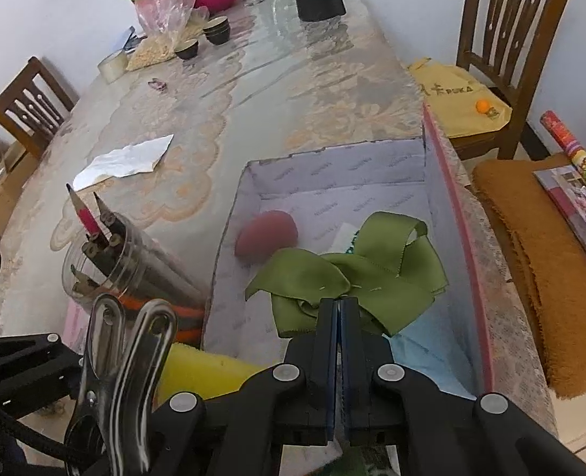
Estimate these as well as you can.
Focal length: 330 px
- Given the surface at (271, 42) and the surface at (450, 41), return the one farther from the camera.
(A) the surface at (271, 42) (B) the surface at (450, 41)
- B
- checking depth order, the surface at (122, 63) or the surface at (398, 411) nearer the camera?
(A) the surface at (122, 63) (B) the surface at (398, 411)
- B
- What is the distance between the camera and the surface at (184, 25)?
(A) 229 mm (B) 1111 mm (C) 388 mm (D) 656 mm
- D
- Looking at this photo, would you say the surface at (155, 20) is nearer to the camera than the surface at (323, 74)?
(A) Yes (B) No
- B
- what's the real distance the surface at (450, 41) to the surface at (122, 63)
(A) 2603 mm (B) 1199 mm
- B
